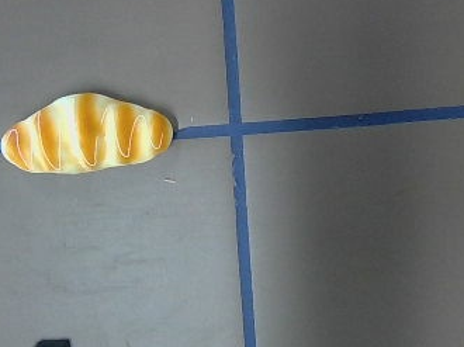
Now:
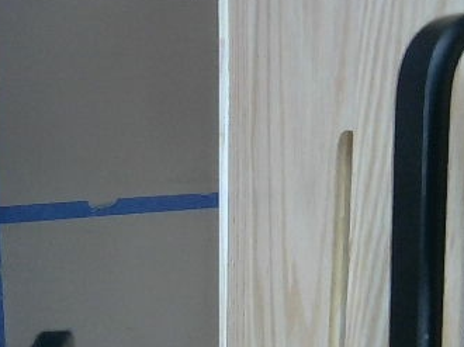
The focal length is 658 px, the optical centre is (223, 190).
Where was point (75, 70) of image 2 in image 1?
out of view
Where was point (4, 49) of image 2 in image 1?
out of view
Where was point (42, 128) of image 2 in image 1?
out of view
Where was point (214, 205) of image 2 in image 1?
out of view
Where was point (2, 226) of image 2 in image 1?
out of view
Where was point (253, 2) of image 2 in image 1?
out of view
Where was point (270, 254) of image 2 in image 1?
out of view
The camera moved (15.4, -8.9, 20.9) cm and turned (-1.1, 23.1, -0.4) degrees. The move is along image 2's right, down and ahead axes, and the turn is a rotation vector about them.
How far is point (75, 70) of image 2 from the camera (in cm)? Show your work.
In image 1: out of view, so can't triangulate
Depth ≈ 35.9 cm
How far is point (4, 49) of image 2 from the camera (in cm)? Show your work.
In image 1: out of view, so can't triangulate
Depth ≈ 34.5 cm
